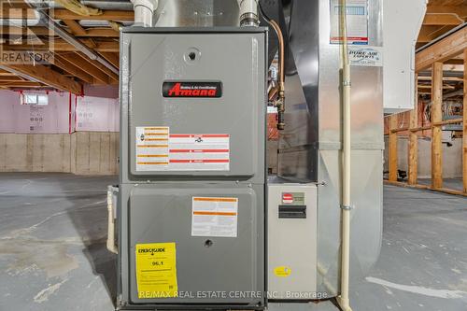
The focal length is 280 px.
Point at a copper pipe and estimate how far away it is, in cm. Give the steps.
Pixel: (281, 77)
Endpoints: (275, 21), (282, 129)
Span in pixels = √((282 - 275)² + (129 - 21)²) = 108 px
Real span ≈ 40.4 cm
Depth = focal length · real span / span in pixels = 280 · 40.4 / 108 = 104.7 cm
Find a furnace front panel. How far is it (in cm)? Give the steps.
Pixel: (191, 167)
Endpoints: (191, 304), (194, 30)
Span in pixels = √((194 - 191)² + (304 - 30)²) = 274 px
Real span ≈ 83.5 cm
Depth = focal length · real span / span in pixels = 280 · 83.5 / 274 = 85.3 cm
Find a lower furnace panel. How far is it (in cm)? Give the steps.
Pixel: (196, 245)
Endpoints: (123, 204), (263, 273)
Span in pixels = √((263 - 123)² + (273 - 204)²) = 156 px
Real span ≈ 48.1 cm
Depth = focal length · real span / span in pixels = 280 · 48.1 / 156 = 86.3 cm
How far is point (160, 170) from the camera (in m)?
0.838
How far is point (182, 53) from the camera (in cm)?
83.5
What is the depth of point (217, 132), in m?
0.839
